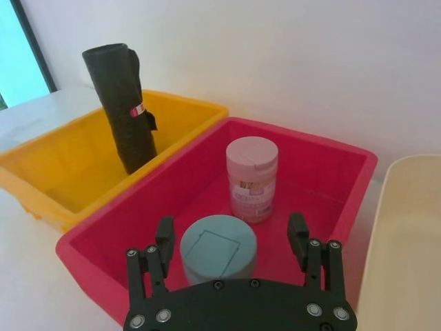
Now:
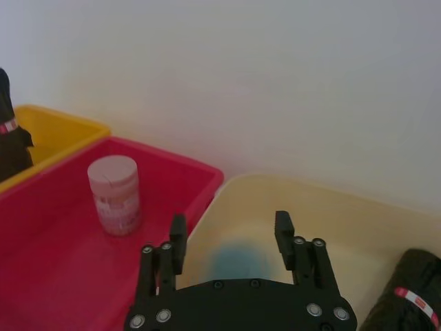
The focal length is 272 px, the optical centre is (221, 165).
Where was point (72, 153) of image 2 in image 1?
[199, 135]
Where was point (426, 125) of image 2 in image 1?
out of view
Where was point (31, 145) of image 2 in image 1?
[155, 129]
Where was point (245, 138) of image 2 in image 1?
[391, 114]
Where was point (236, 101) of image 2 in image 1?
[385, 68]
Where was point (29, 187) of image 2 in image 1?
[168, 171]
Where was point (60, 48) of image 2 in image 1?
[172, 29]
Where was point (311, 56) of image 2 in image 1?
out of view
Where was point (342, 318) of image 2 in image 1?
on the gripper
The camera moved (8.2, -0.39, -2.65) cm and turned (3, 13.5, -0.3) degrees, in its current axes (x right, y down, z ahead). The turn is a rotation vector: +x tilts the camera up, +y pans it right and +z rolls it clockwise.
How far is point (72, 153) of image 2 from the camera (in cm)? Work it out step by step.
Same point in image 1: (199, 135)
Lens distortion: small
Without the rotation = (199, 135) rotated by (-3, -13.5, 0.3) degrees = (132, 148)
Disparity in x = 132 - 72 = 60 px
Pixels from centre = 132 - 221 = -89 px
Depth = (focal length * move right - pixels from centre * move ahead) / disparity = (272 * 8.2 - (-89) * (-2.65)) / 60 = (2230.4 - 235.85) / 60 = 1994.55 / 60 = 33.2 cm
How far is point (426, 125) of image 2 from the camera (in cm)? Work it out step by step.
Same point in image 1: out of view, so can't triangulate
Estimated depth ~ 26.4 cm
